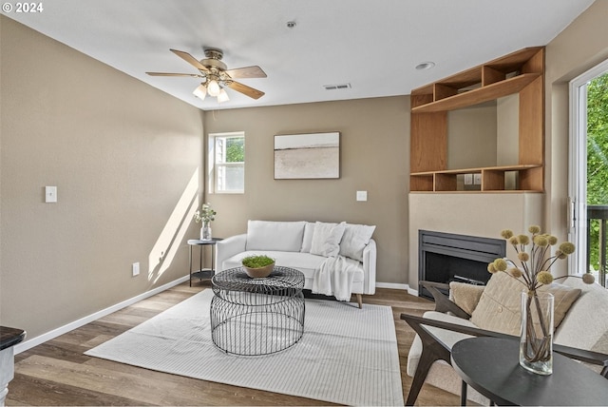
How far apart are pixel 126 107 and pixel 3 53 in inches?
41.8

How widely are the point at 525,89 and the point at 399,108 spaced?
4.36 ft

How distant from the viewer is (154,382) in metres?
1.87

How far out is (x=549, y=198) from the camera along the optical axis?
2.48 m

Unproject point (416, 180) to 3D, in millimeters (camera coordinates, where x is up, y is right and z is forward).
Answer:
(298, 1442, 3680)

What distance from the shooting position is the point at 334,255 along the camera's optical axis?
3395 mm

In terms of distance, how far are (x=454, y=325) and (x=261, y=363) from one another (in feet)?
4.50

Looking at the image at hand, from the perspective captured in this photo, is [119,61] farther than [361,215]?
No

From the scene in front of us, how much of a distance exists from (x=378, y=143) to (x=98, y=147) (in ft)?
10.4

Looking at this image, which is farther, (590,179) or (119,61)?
(119,61)

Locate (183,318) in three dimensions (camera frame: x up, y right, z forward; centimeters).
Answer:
(-112, -118, 282)

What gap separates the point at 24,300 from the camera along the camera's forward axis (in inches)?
87.7

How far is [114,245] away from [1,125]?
1384mm

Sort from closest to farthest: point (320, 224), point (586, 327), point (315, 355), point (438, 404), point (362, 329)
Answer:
point (586, 327) → point (438, 404) → point (315, 355) → point (362, 329) → point (320, 224)

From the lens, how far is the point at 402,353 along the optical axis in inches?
87.9

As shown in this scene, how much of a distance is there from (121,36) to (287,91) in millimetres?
1804

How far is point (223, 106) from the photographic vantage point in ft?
13.9

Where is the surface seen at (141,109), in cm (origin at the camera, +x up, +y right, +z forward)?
(107, -186, 328)

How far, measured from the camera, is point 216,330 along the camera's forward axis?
8.29ft

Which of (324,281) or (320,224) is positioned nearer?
(324,281)

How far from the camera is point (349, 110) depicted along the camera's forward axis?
3.92 meters

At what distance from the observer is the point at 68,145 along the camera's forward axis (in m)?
2.53

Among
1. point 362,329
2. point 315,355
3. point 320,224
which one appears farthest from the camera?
point 320,224
